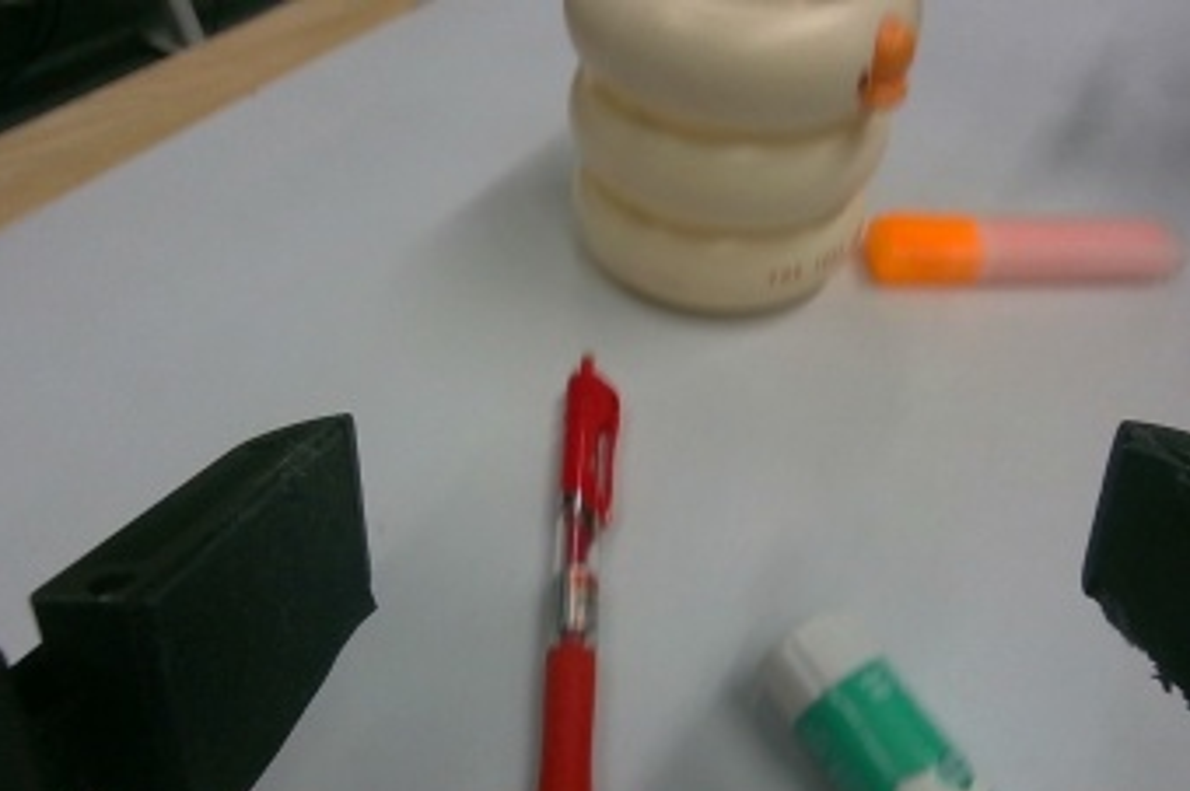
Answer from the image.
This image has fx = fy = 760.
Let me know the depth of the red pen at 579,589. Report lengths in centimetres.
18 cm
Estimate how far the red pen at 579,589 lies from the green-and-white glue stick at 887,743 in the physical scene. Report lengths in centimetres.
8 cm
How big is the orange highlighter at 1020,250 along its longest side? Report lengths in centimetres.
12 cm
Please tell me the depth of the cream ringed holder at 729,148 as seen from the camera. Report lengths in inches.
8 in
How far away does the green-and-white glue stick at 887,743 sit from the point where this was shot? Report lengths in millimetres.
149 mm
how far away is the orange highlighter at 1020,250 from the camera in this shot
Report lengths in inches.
11 in
